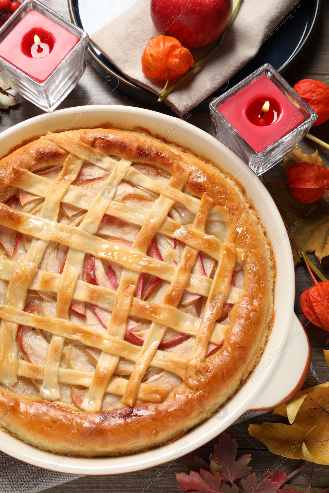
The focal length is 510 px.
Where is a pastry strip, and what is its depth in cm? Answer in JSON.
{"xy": [129, 291], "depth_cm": 41.8}
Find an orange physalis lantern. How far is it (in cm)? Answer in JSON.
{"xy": [165, 58], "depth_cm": 45.3}
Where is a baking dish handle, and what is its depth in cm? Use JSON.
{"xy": [286, 370], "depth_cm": 43.7}
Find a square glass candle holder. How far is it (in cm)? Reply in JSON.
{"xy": [261, 119], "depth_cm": 45.0}
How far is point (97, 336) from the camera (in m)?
0.414
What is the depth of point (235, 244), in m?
0.447
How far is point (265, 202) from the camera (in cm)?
46.2
